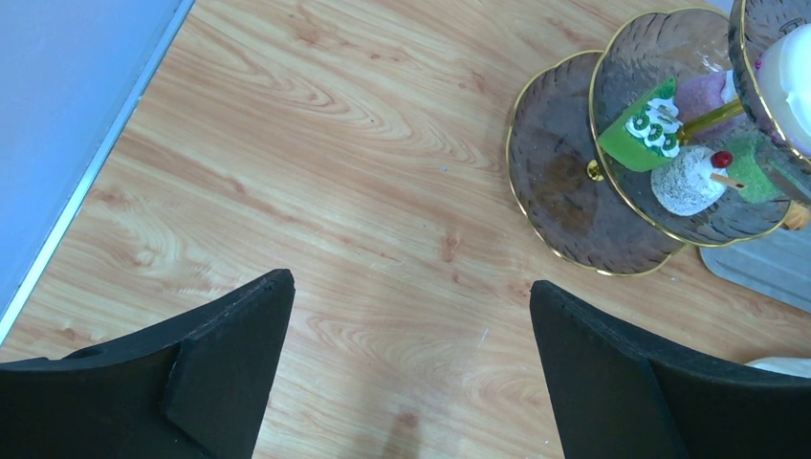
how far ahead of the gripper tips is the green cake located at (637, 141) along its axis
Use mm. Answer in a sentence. The approach depth from the fingertips to the green cake located at (637, 141) is about 168 mm.
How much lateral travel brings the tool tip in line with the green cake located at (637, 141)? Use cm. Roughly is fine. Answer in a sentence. The arm's lateral step to align the jaws with the green cake located at (637, 141) is 16 cm right.
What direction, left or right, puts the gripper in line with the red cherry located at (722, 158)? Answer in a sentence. In this image, the red cherry located at (722, 158) sits on the gripper's right.
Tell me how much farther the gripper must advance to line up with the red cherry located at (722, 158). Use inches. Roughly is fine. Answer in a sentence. Only counting the approach direction, the red cherry located at (722, 158) is forward of the fingertip plane by 6 in.
